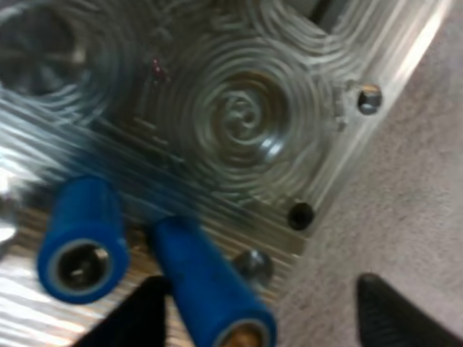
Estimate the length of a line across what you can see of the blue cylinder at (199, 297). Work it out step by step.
Real size ≈ 1.7 cm
Edge pixels: (180, 314), (233, 269)
Size in the image = √((233 − 180)² + (314 − 269)²) = 70 px
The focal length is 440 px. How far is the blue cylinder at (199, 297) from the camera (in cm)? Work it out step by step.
Depth = focal length × real size / size in the image = 440 × 1.7 / 70 = 10.7 cm
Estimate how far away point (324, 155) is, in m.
0.155
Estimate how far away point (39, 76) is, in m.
0.121
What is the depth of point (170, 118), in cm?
13.5
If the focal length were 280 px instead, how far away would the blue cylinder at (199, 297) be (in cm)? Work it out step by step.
Depth = focal length × real size / size in the image = 280 × 1.7 / 70 = 6.8 cm
